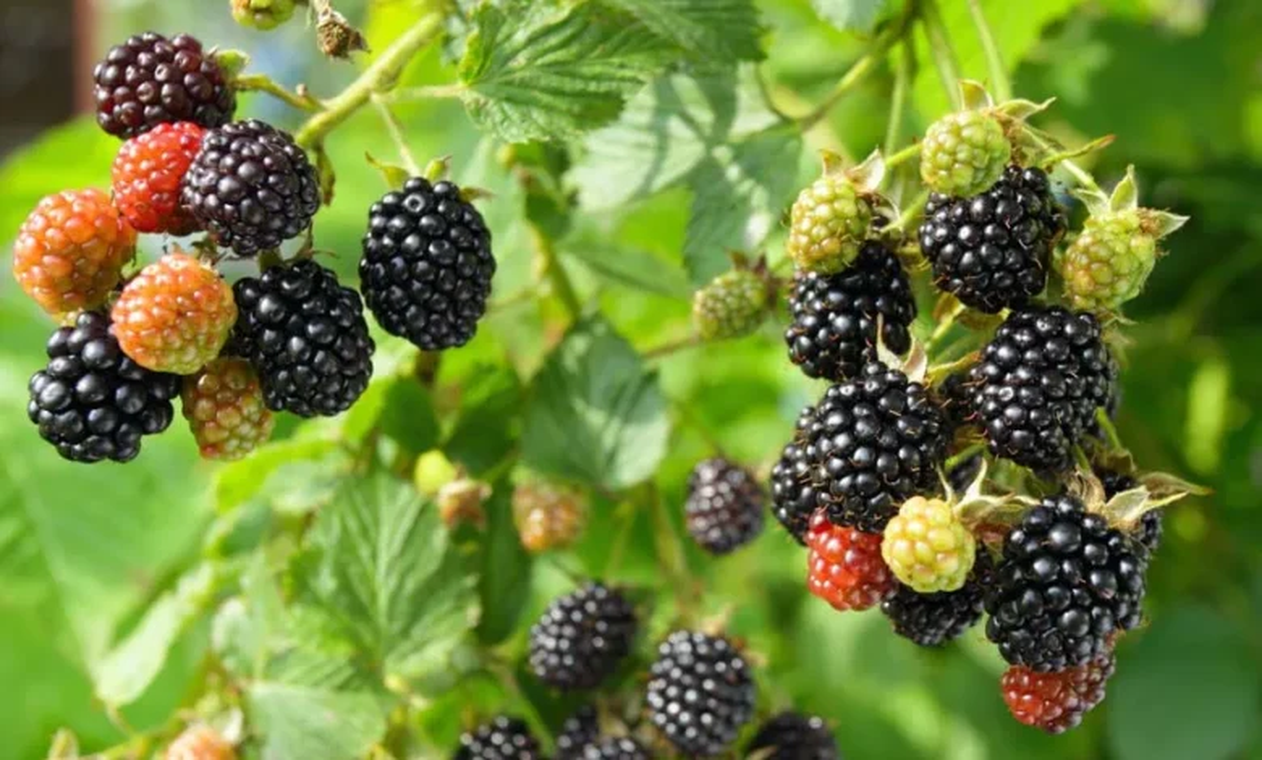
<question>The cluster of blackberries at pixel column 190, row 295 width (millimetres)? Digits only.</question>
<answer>72</answer>
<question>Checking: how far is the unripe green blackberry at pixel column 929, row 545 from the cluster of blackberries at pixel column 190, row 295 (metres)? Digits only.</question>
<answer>0.113</answer>
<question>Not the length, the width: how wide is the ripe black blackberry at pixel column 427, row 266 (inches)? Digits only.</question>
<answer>0.8</answer>
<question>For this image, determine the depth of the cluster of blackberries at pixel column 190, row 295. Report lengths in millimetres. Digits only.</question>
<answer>314</answer>
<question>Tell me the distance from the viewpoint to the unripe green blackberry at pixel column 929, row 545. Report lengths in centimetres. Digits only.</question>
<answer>30.2</answer>
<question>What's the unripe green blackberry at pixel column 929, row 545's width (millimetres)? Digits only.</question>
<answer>14</answer>
